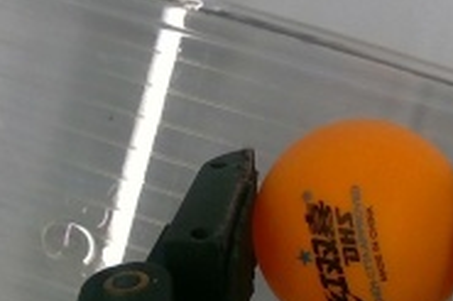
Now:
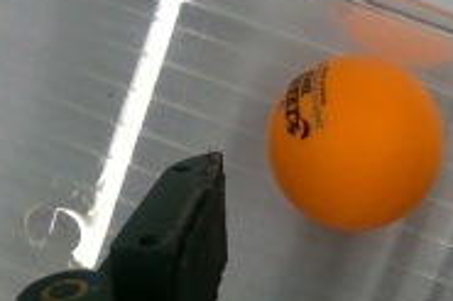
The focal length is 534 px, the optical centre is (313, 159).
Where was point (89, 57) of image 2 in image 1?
[93, 87]
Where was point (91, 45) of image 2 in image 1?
[94, 76]
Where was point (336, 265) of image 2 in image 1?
hidden
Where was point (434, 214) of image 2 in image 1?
hidden
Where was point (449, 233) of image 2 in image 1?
hidden
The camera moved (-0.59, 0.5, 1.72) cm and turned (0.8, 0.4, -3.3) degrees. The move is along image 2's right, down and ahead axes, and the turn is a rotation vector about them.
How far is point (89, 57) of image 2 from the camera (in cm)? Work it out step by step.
Same point in image 1: (93, 87)
Lens distortion: small
Corrected for the turn = (93, 87) rotated by (-0.8, -0.4, 3.3) degrees = (93, 82)
Parallax in y = 82 - 57 = 25 px
Pixels from centre = 82 - 159 = -77 px
Depth = (focal length * move down - pixels from centre * move ahead) / parallax = (534 * 0.5 - (-77) * 1.72) / 25 = (267 - (-132.44)) / 25 = 399.44 / 25 = 16.0 cm
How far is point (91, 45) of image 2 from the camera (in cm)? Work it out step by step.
Same point in image 1: (94, 76)
Lens distortion: small
Corrected for the turn = (94, 76) rotated by (-0.8, -0.4, 3.3) degrees = (95, 71)
Parallax in y = 71 - 45 = 26 px
Pixels from centre = 71 - 159 = -88 px
Depth = (focal length * move down - pixels from centre * move ahead) / parallax = (534 * 0.5 - (-88) * 1.72) / 26 = (267 - (-151.36)) / 26 = 418.36 / 26 = 16.1 cm
